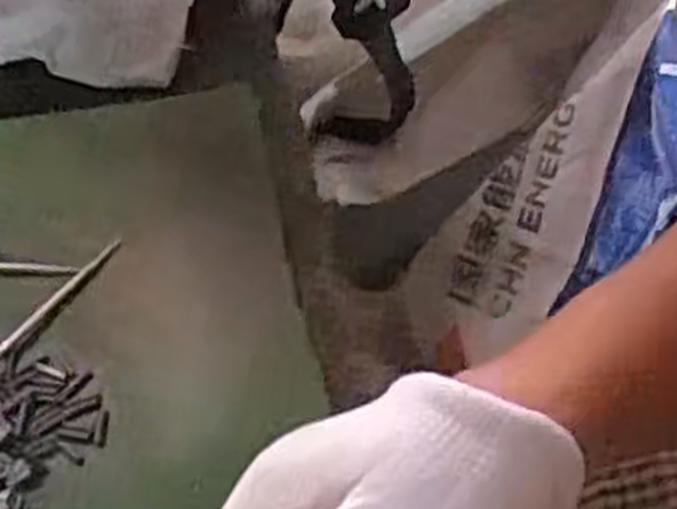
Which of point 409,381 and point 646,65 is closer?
point 409,381

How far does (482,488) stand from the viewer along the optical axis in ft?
0.84

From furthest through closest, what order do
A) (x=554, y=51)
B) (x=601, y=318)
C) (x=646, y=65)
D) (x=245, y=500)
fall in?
1. (x=554, y=51)
2. (x=646, y=65)
3. (x=601, y=318)
4. (x=245, y=500)

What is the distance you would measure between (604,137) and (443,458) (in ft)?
1.08

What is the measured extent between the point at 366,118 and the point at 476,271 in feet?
0.42

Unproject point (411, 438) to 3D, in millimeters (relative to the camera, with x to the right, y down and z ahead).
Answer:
(19, 47, 261)

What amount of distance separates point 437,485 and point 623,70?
360mm

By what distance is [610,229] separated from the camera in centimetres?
54.0

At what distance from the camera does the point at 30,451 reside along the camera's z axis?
0.36m

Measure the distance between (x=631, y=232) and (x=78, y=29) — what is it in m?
0.31

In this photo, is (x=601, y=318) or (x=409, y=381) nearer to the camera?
(x=409, y=381)

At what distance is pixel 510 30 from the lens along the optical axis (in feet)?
2.07

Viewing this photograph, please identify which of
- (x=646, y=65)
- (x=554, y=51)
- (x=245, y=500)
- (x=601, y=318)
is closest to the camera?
(x=245, y=500)

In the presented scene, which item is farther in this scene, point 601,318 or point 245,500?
point 601,318

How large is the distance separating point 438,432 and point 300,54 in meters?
0.44

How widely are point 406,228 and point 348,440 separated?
14.00 inches

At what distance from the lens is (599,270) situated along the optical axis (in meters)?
0.55

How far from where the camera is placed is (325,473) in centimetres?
26.4

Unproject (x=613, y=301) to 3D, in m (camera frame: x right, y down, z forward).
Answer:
(0.089, 0.015, 0.319)

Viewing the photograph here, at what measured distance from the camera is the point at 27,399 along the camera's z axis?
1.195 feet

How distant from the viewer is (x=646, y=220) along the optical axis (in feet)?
1.79

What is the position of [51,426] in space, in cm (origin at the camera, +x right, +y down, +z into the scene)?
(-10.0, 6.0, 36.2)

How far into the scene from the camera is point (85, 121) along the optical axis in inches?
17.11
